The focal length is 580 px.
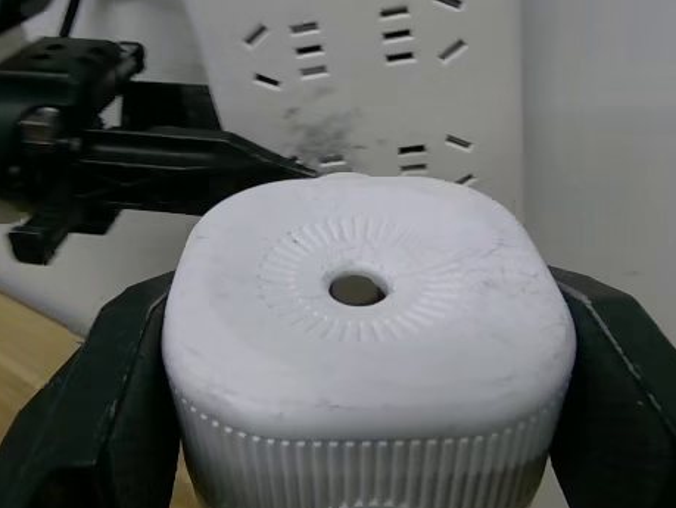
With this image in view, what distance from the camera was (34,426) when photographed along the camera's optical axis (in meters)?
0.060

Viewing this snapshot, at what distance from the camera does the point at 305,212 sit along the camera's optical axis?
0.317 feet

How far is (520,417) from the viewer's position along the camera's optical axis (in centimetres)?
6.8

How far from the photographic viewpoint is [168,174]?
0.530 feet

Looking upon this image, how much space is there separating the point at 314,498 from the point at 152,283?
0.039 m

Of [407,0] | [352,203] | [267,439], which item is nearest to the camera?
[267,439]

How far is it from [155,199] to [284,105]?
0.048 meters

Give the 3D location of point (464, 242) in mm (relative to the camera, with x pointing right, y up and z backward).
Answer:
(19, 2, -89)

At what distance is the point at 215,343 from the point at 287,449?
0.015 m

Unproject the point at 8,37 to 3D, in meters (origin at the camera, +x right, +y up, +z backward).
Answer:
(-0.100, 0.065, -0.163)

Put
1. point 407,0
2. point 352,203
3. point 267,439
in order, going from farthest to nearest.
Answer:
point 407,0 → point 352,203 → point 267,439

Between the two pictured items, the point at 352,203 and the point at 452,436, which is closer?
the point at 452,436

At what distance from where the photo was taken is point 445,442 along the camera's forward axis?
2.59 inches

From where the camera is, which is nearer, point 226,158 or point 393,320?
point 393,320

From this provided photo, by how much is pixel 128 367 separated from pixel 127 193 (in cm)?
11.3

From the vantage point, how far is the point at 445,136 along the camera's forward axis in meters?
0.172

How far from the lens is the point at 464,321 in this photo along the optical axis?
74 mm

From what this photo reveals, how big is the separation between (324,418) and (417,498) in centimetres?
1.7

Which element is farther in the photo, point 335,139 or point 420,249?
point 335,139

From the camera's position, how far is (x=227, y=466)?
0.070 metres

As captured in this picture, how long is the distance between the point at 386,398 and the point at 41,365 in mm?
525

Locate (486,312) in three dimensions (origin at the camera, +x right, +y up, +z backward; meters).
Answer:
(0.019, -0.008, -0.075)

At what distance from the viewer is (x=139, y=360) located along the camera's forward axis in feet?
0.224
